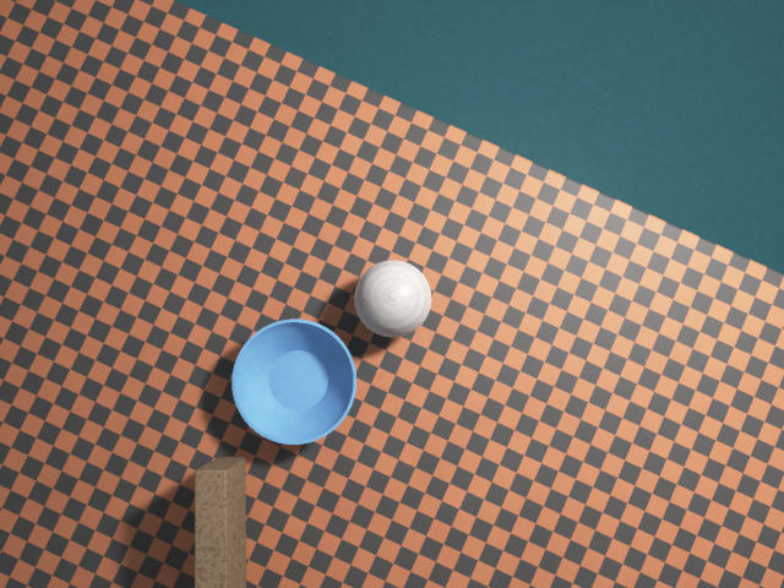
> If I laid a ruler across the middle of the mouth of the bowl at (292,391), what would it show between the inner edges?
Around 10 cm.
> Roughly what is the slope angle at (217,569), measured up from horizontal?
Around 0 deg.
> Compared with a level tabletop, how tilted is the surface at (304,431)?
Around 54 deg.
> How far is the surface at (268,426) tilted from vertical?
Around 35 deg.
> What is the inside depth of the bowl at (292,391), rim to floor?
Around 3 cm.
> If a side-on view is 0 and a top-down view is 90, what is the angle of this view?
Around 85 deg.
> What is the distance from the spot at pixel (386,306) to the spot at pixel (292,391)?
Around 12 cm.
